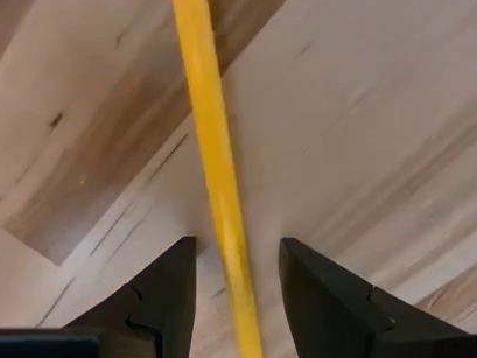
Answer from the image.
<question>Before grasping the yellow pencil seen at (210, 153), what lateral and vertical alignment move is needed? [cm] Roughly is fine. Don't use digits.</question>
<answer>one centimetre left; three centimetres up</answer>
